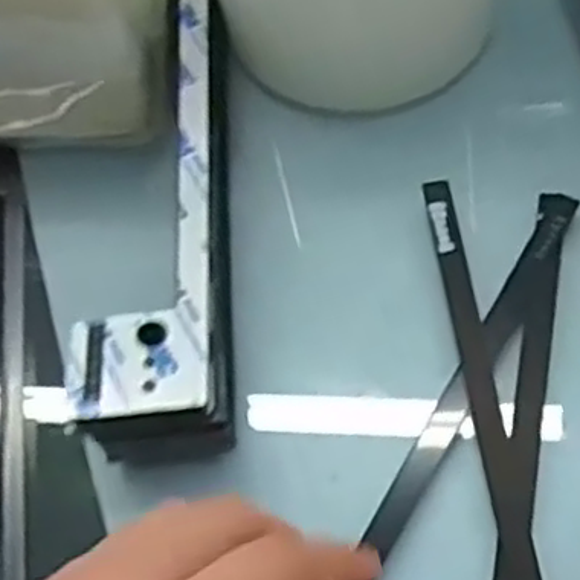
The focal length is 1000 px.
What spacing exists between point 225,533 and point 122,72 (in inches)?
7.85

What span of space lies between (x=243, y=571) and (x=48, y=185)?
0.239 m

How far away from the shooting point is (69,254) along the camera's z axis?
0.434m

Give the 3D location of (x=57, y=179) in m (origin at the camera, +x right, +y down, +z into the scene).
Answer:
(-0.093, -0.044, 0.431)

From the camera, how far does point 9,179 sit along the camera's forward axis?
1.374ft

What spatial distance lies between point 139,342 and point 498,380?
12.1 centimetres

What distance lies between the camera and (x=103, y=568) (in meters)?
0.244

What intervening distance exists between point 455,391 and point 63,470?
139 millimetres

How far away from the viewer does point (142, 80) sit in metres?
0.396

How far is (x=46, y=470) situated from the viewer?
354 millimetres

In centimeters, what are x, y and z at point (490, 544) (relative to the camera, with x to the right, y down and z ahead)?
(6.5, 8.2, 31.2)

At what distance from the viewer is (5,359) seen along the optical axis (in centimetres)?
37.6

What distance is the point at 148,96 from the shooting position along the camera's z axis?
0.401 meters

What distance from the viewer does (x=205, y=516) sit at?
261 millimetres

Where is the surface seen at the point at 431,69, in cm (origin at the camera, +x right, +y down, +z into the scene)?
(5.8, -8.8, 41.3)

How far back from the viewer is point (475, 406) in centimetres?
33.7

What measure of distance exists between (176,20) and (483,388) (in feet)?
0.610

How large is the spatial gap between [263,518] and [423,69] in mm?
219
